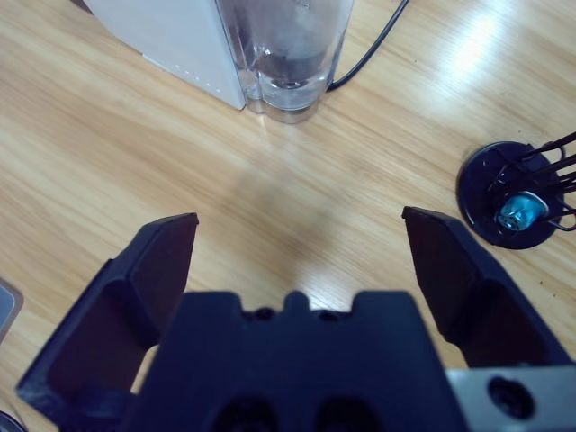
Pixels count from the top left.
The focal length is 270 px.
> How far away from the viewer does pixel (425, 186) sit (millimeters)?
around 274 millimeters
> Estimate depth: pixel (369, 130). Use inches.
around 11.0 inches
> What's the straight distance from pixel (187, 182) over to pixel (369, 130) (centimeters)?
around 19.4 centimeters
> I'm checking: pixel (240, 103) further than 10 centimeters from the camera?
yes
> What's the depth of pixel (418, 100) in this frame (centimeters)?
around 28.5 centimeters
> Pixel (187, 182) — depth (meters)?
around 0.269 meters
